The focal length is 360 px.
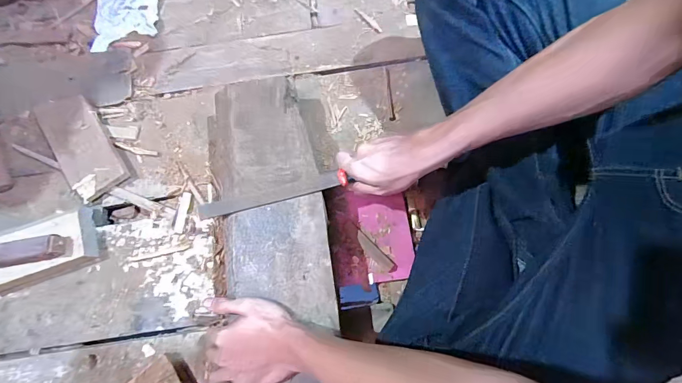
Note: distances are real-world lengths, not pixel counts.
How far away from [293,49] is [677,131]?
0.556 m

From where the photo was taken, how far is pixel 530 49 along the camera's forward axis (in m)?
0.426

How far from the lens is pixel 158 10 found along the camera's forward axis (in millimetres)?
675

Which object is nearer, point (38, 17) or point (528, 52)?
point (528, 52)

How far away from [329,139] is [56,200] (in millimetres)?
474

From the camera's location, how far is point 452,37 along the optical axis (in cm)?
44.8

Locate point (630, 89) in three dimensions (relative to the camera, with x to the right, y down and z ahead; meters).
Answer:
(0.260, -0.092, 0.320)

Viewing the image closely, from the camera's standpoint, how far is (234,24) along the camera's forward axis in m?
0.665

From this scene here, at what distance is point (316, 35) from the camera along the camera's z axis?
65.4cm

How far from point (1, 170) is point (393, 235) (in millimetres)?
674

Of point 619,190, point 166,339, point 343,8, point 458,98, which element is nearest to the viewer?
point 619,190

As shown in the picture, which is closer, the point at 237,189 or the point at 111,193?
the point at 237,189

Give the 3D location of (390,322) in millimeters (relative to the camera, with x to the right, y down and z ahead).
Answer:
(58, 154, 417)

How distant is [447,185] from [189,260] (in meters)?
0.438

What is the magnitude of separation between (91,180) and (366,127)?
18.21 inches

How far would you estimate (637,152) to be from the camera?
38.5 centimetres

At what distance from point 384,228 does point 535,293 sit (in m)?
0.242

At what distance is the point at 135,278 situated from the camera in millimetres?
558

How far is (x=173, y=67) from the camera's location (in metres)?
0.648

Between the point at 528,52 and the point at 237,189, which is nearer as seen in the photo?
the point at 528,52

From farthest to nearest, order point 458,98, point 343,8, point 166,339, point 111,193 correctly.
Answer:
point 343,8 > point 111,193 > point 166,339 > point 458,98

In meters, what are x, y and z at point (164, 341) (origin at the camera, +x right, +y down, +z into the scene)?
(-0.266, 0.226, 0.536)

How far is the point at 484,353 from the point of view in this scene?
34.3cm
